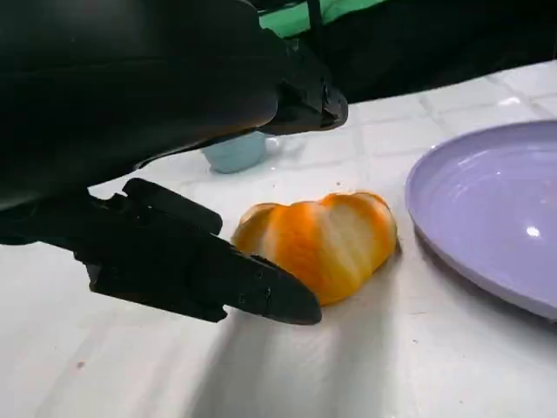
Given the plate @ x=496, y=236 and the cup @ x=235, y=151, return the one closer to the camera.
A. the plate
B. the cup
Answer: A.
